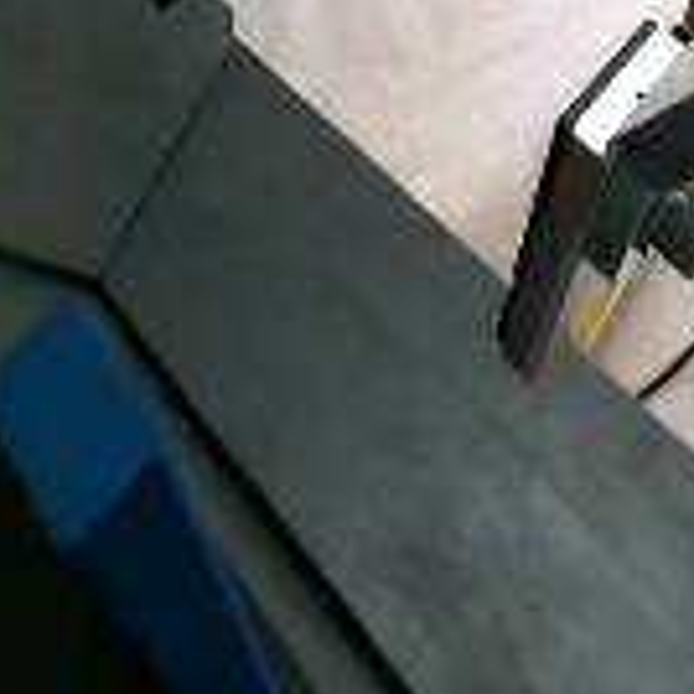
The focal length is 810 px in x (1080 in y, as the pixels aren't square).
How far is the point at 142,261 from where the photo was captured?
0.51m

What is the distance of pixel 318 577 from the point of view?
0.41 m

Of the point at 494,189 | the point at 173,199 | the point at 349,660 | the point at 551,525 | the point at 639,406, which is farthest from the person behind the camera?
the point at 494,189

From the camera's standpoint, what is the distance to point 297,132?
0.58 metres

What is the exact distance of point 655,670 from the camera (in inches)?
15.57

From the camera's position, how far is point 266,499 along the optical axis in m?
0.43

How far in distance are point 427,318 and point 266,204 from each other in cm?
12.5

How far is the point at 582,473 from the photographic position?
450 millimetres

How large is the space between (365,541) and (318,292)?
134 mm

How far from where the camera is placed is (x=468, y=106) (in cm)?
69.3

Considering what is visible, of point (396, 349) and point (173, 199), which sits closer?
point (396, 349)

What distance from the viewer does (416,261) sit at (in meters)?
0.53

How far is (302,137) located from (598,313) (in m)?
0.22

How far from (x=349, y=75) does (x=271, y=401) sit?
357 mm

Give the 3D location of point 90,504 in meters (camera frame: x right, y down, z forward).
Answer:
(-0.040, 0.018, 0.124)

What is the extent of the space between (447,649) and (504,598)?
3.7cm

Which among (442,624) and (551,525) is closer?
(442,624)

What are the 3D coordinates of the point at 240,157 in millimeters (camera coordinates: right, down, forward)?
(-75, -101, 566)

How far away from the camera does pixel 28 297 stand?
0.43 meters

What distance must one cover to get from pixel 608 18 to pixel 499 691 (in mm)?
437

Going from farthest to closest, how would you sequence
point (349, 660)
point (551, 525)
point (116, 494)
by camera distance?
point (551, 525), point (349, 660), point (116, 494)

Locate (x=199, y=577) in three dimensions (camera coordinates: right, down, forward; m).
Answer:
(-0.028, 0.033, 0.156)

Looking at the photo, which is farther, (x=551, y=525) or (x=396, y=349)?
(x=396, y=349)
